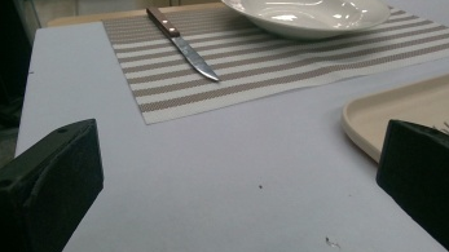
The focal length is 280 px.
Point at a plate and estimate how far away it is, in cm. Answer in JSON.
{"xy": [303, 5], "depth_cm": 41.3}
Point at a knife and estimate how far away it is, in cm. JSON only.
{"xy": [183, 42], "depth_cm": 31.8}
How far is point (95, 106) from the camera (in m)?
0.229
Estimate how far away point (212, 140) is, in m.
0.201
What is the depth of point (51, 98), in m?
0.235
